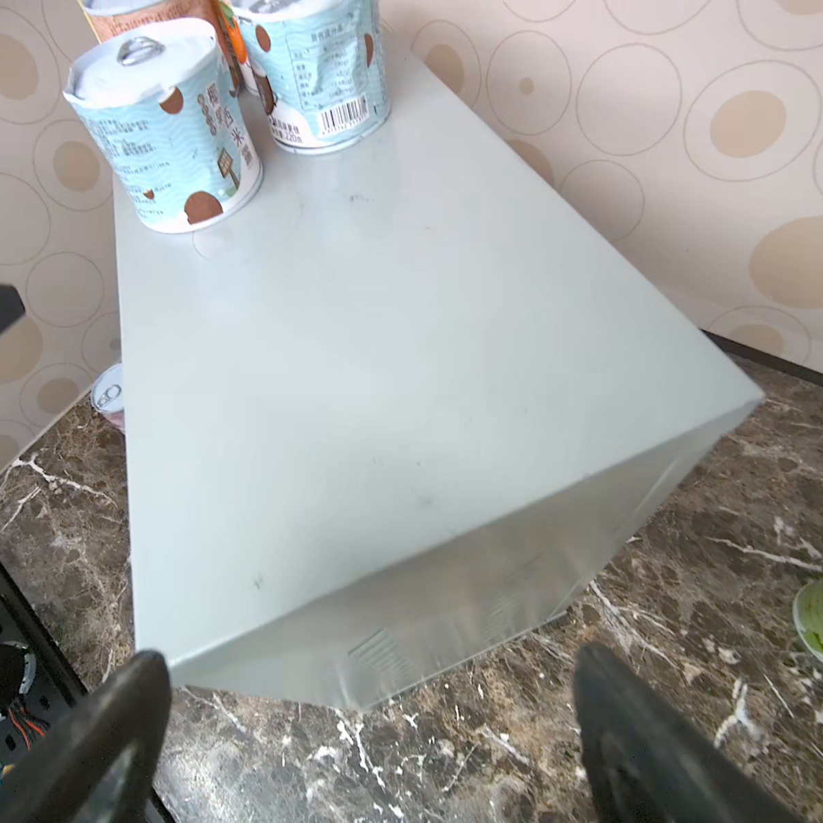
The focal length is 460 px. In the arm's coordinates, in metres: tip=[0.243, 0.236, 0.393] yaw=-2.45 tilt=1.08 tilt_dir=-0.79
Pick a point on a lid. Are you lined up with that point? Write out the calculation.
Lid: at (149, 58)
Spot straight below the gripper: (440, 729)
Offset right in the image ≈ -0.098 m
Offset up in the image ≈ 0.241 m
Image right, in the arm's axes = (cos(yaw), sin(yaw)) = (cos(-2.45), sin(-2.45)) = (-0.770, -0.638)
Image up, in the arm's axes = (-sin(yaw), cos(yaw)) = (0.638, -0.770)
Move = offset right × image right + offset up × image up = -0.098 × (-0.770, -0.638) + 0.241 × (0.638, -0.770) = (0.229, -0.123) m
Goal = tip + move = (0.243, 0.236) + (0.229, -0.123) = (0.472, 0.113) m
Length of the move = √(0.229² + (-0.123)²) = 0.260 m
Lined up (within 0.02 m)? 0.260 ≥ 0.02, so no
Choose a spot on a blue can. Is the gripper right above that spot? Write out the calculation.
Blue can: at (313, 41)
Spot straight below the gripper: (440, 729)
Offset right in the image ≈ -0.020 m
Offset up in the image ≈ 0.248 m
Image right, in the arm's axes = (cos(yaw), sin(yaw)) = (cos(-2.45), sin(-2.45)) = (-0.770, -0.638)
Image up, in the arm's axes = (-sin(yaw), cos(yaw)) = (0.638, -0.770)
Move = offset right × image right + offset up × image up = -0.020 × (-0.770, -0.638) + 0.248 × (0.638, -0.770) = (0.174, -0.178) m
Goal = tip + move = (0.243, 0.236) + (0.174, -0.178) = (0.417, 0.058) m
Length of the move = √(0.174² + (-0.178)²) = 0.249 m
Lined up (within 0.02 m)? 0.249 ≥ 0.02, so no
